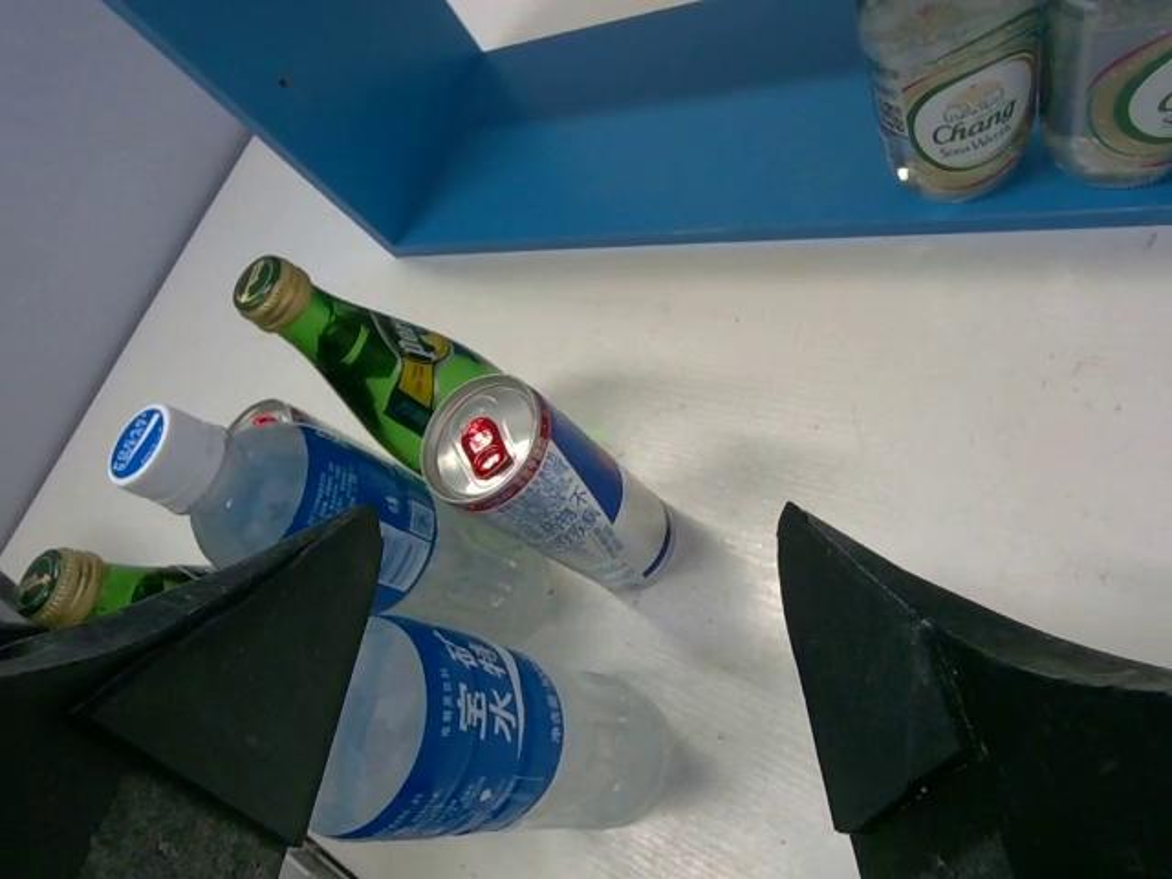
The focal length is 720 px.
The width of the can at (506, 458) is 5 centimetres.
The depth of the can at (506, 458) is 25 centimetres.
